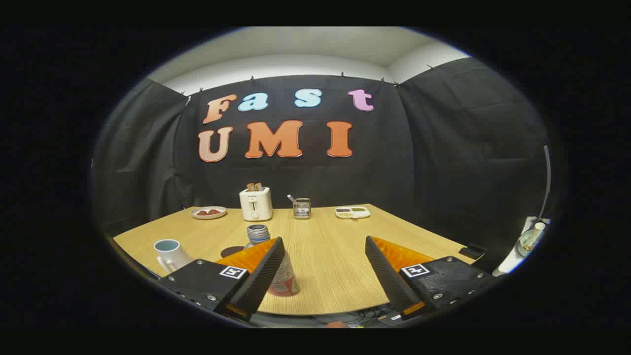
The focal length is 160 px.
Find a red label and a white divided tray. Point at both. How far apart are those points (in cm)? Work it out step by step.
Red label: pixel (285, 285), depth ≈ 20.0 cm
White divided tray: pixel (352, 212), depth ≈ 75.4 cm
Difference across the image ≈ 21.7 cm
Depth difference = 75.4 − 20.0 = 55.4 cm
Straight-line distance = √(difference across the image² + depth difference²) = √(21.7² + 55.4²) = 59.5 cm
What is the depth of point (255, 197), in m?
0.667
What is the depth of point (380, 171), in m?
0.982
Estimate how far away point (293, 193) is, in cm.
96.1
